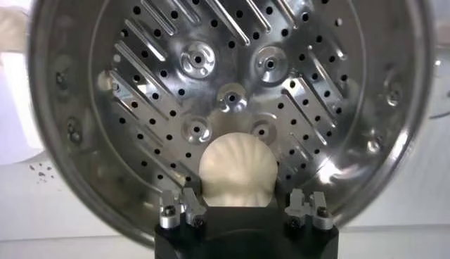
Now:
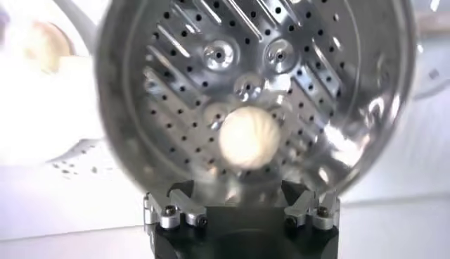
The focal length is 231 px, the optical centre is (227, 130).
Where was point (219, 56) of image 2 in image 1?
[198, 61]
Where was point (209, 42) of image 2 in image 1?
[187, 44]
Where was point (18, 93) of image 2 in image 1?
out of view
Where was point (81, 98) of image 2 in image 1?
hidden
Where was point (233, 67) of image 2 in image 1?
[215, 75]
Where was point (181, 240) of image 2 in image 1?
on the gripper
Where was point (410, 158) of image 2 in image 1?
[423, 203]
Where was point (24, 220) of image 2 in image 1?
out of view
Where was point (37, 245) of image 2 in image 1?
out of view
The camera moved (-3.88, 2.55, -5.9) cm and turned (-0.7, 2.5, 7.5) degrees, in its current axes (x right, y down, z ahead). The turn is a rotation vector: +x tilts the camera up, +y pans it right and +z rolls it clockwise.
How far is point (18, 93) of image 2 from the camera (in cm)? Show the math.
Same point in image 1: out of view, so can't triangulate
Estimated depth ≈ 39.3 cm
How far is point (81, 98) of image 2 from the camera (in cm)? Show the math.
Same point in image 1: hidden, so can't triangulate
Estimated depth ≈ 40.8 cm
